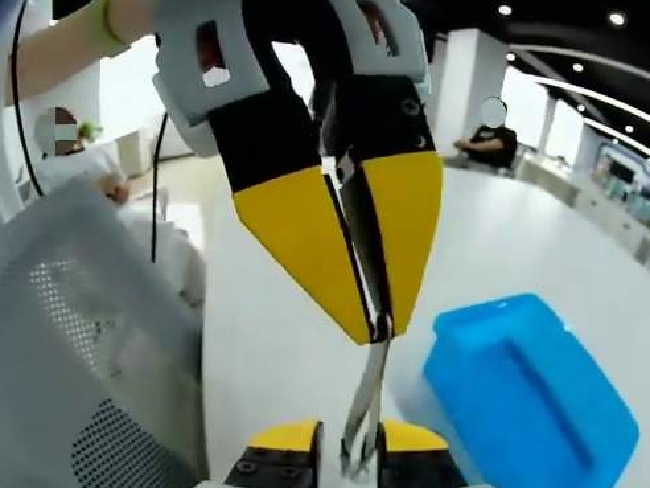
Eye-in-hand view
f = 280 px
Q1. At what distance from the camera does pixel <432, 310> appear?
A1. roughly 25.0 centimeters

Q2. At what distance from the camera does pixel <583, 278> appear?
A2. roughly 33.4 centimeters

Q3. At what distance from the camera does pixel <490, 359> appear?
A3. roughly 19.3 centimeters

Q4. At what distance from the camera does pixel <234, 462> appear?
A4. roughly 12.2 centimeters

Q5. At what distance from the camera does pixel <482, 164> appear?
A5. roughly 194.1 centimeters

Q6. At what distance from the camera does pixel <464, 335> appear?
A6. roughly 18.5 centimeters

